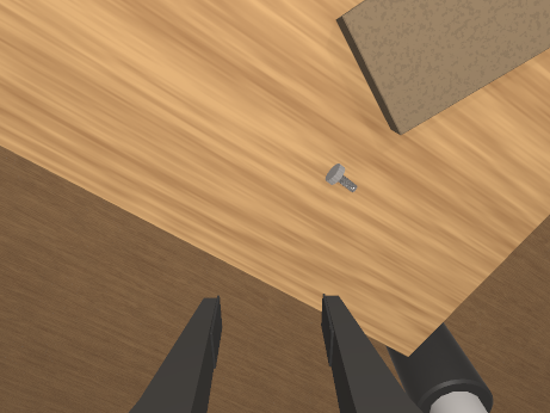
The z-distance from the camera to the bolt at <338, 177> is 0.31m.
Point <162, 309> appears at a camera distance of 1.17m.
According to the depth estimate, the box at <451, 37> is 0.27m from the camera.
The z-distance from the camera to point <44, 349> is 1.22m.
